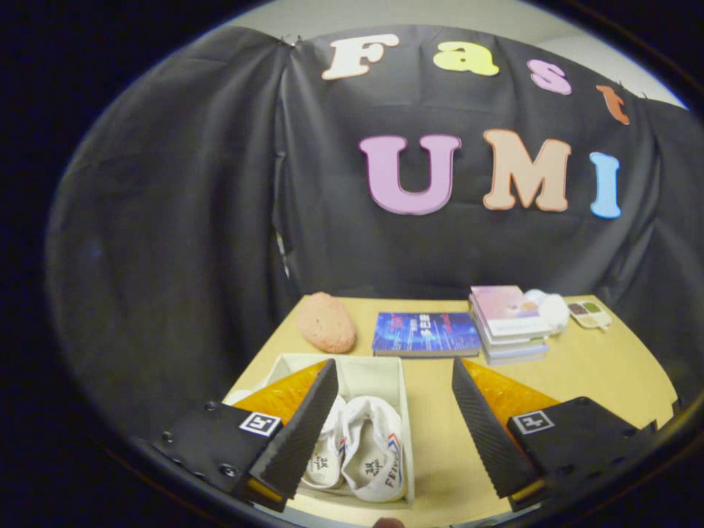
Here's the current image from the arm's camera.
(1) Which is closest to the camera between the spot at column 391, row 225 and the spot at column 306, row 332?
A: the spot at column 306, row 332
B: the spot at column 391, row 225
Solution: A: the spot at column 306, row 332
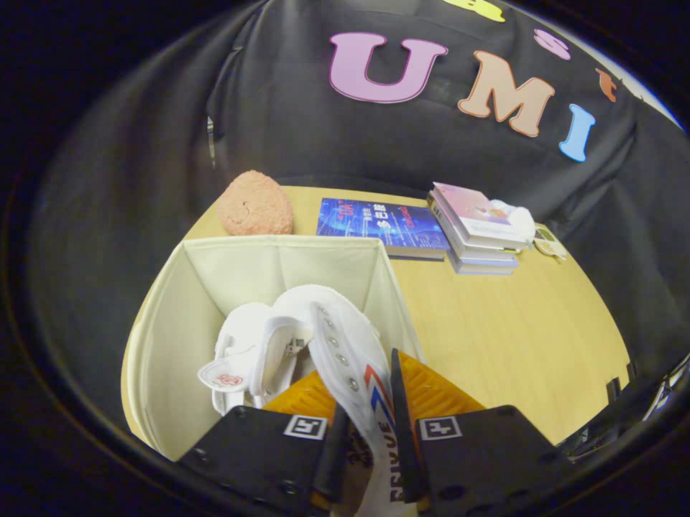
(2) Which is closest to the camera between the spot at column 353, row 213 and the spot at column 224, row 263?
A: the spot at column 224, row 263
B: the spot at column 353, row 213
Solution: A: the spot at column 224, row 263
